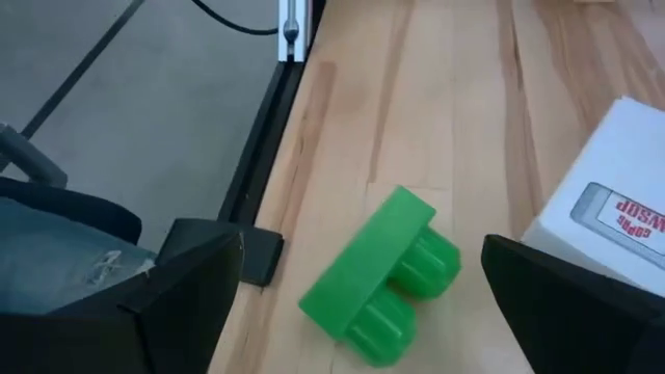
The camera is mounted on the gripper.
My fingers reach the white box seen at (614, 208) once I move 10 centimetres to the right, 0 centimetres up and 3 centimetres forward.
The distance separating the green brick seen at (381, 275) from the fingertips is 2 centimetres.
